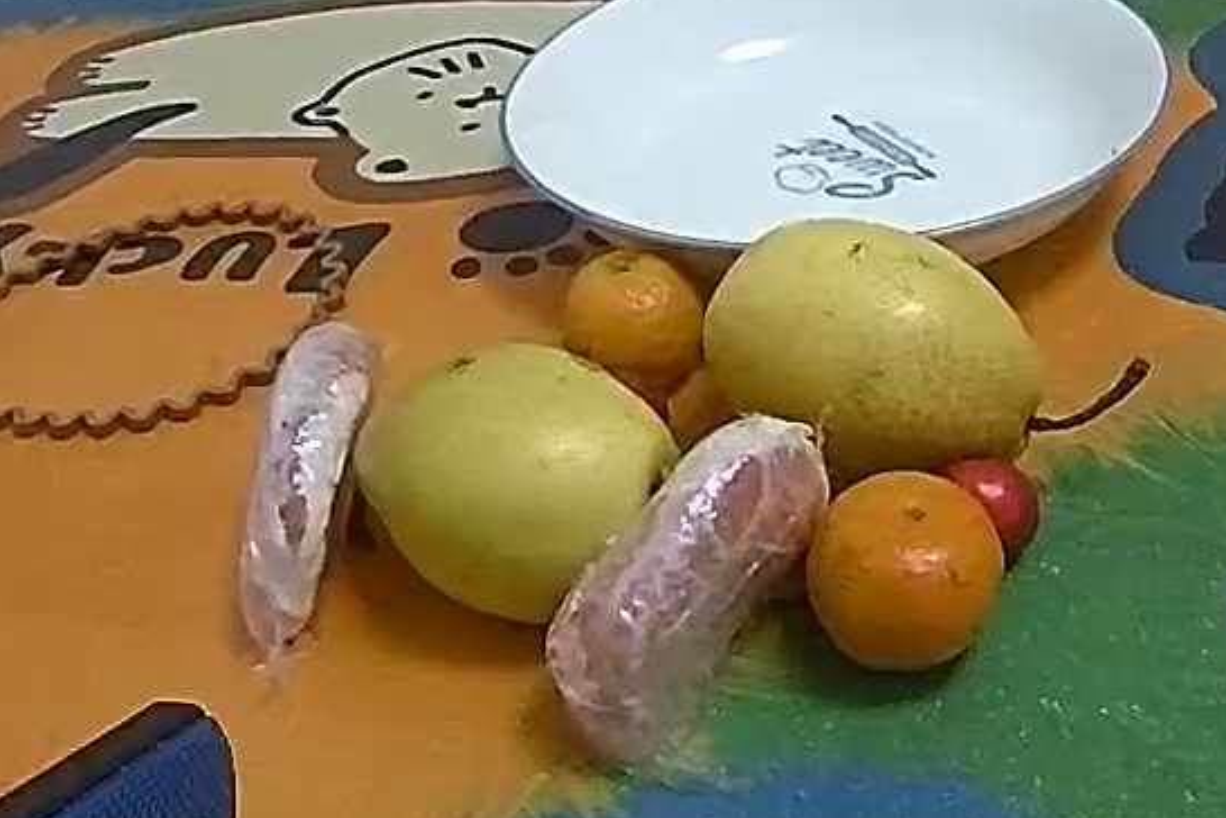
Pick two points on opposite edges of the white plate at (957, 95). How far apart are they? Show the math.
Real size ≈ 20.5 cm
Edge pixels: (513, 88), (1160, 109)
Apparent size = √((1160 − 513)² + (109 − 88)²) = 647 px
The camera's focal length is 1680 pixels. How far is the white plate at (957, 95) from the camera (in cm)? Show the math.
Distance = focal length × real size ÷ apparent size = 1680 × 20.5 ÷ 647 = 53.2 cm
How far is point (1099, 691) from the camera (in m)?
0.354
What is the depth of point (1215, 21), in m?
0.623
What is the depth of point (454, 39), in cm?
67.6
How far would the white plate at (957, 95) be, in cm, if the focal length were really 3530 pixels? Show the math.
Distance = focal length × real size ÷ apparent size = 3530 × 20.5 ÷ 647 = 111.8 cm
